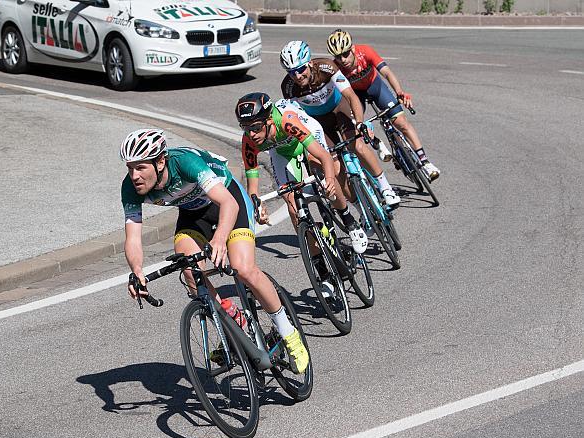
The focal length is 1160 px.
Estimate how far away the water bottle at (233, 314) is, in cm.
694.5
